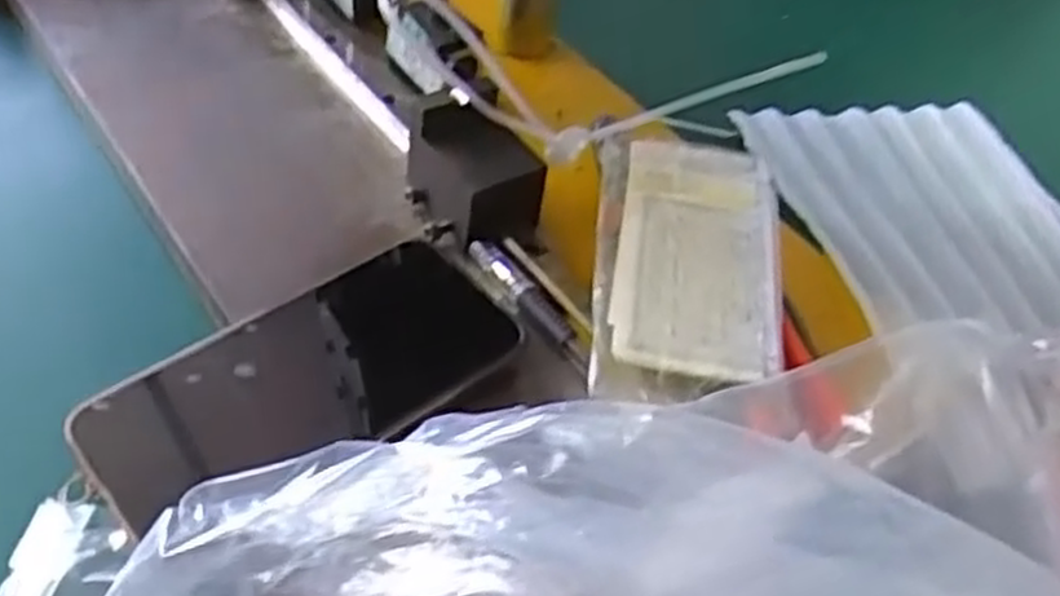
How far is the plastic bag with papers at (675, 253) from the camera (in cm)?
41.1
